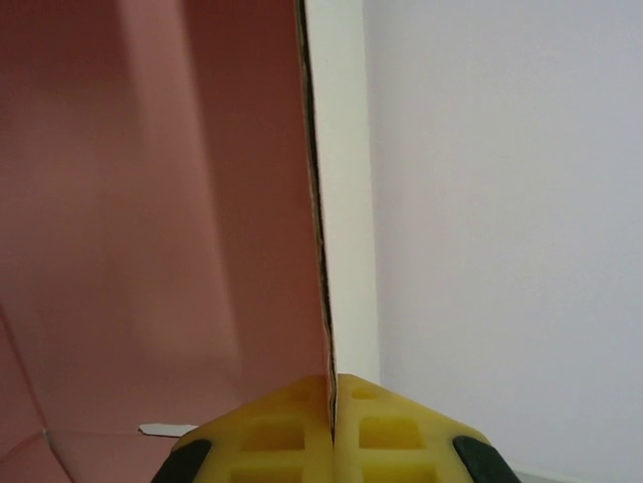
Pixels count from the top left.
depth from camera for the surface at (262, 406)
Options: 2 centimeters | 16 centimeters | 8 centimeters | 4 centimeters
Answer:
8 centimeters
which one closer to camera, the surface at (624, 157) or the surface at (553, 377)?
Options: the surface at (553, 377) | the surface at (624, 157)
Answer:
the surface at (624, 157)
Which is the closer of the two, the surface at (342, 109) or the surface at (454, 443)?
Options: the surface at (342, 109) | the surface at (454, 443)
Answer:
the surface at (454, 443)
